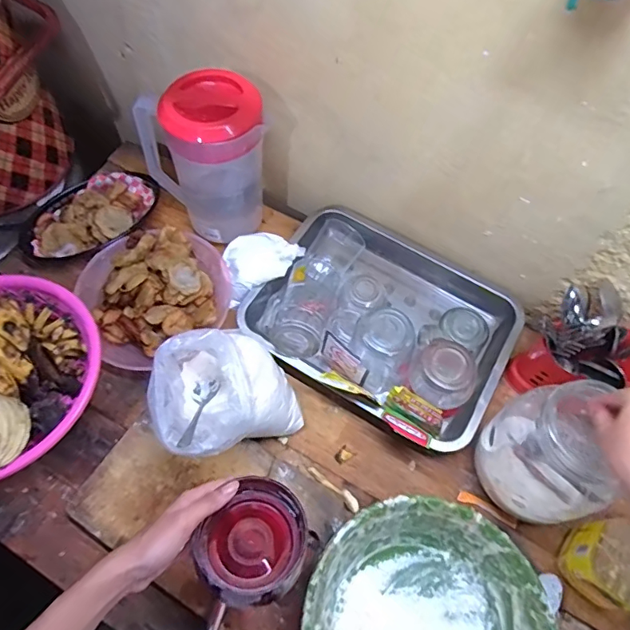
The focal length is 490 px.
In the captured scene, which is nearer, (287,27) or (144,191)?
(287,27)

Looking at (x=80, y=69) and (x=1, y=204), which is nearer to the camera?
(x=1, y=204)

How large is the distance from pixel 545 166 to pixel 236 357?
39.7 centimetres

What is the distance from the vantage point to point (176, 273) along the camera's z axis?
0.691 meters

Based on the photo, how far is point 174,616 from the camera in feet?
1.785

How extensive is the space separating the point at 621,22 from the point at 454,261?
37.7cm

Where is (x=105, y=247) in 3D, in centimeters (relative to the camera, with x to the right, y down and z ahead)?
(-30.9, -9.9, 71.8)

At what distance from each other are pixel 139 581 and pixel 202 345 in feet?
0.735

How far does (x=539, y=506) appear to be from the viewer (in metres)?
0.546

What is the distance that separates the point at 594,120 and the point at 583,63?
59mm

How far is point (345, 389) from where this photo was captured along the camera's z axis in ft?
2.016

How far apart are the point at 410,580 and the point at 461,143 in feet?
1.656

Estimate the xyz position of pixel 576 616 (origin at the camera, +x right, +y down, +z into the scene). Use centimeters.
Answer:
(29.1, 33.3, 57.3)

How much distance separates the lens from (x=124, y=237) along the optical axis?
2.366 ft

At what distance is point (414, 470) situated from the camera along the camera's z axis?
0.640m

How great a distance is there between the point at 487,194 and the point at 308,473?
40.8 cm

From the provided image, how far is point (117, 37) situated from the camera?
0.778 metres

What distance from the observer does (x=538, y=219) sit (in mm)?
587

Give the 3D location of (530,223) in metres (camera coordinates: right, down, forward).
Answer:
(0.263, -0.112, 0.600)

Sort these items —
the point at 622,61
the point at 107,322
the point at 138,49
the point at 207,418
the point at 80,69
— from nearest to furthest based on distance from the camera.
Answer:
the point at 622,61 → the point at 207,418 → the point at 107,322 → the point at 138,49 → the point at 80,69

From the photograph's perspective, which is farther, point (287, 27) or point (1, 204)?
point (1, 204)

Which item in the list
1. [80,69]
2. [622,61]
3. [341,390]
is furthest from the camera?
[80,69]

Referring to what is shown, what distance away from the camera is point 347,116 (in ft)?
2.112
